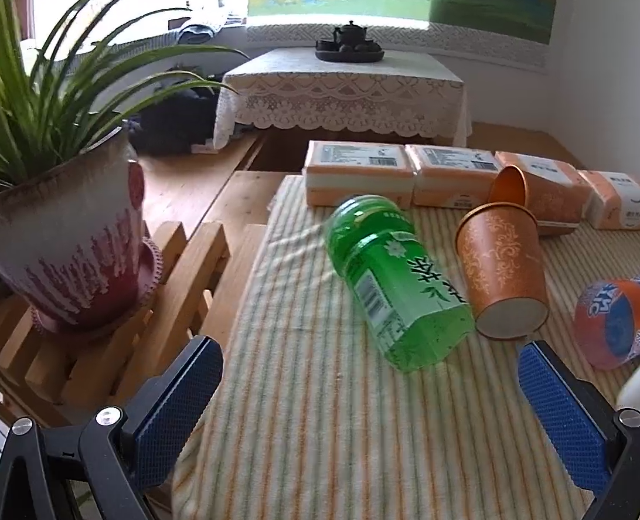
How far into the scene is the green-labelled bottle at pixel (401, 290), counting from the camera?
8.0 in

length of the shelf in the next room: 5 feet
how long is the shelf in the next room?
the shelf in the next room is 5 feet long.

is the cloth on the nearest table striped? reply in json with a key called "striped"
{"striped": true}

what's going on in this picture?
a gripper reaches over a table with a striped cloth that holds a green bottle, orange paper cups and some orange and white packs, with a potted plant to the left and a lace-covered table behind.

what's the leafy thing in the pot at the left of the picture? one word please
plant

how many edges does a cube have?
a cube has 12 edges.

